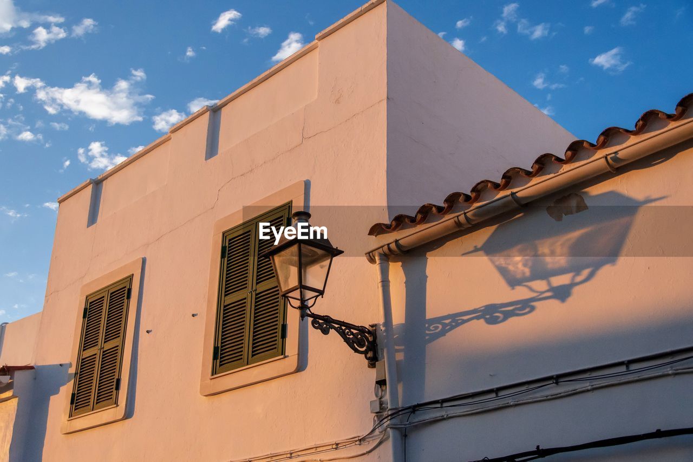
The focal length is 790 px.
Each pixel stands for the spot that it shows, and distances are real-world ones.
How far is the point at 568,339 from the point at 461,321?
34.3 inches

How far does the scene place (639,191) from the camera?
16.0 ft

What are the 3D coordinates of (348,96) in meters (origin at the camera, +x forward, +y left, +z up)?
(7.33, -0.02, 1.24)

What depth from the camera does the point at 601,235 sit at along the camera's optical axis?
4996 mm

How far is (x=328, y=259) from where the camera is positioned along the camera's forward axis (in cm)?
551

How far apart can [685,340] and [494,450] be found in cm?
137

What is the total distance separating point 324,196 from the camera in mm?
7039

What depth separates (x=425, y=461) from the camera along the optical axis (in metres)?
5.39

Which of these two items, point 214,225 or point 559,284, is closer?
point 559,284

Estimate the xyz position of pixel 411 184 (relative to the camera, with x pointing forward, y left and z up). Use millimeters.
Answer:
(6770, -552, 397)

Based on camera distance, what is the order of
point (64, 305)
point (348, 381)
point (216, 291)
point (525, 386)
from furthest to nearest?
1. point (64, 305)
2. point (216, 291)
3. point (348, 381)
4. point (525, 386)

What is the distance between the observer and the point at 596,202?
508 cm

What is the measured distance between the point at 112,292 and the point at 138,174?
1595 mm

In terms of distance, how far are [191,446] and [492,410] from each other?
10.4 ft

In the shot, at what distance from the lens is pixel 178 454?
7.22 metres

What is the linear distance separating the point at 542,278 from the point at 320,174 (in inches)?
103

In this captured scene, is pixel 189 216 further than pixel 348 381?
Yes

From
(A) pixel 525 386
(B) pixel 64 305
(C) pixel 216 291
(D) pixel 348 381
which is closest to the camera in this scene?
(A) pixel 525 386

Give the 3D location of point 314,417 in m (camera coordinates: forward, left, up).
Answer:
(6.18, 0.25, -1.46)

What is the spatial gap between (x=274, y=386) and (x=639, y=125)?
11.7ft

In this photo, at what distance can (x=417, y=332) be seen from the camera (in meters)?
5.82

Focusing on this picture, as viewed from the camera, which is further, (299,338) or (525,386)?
(299,338)

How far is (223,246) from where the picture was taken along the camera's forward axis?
7.76 meters
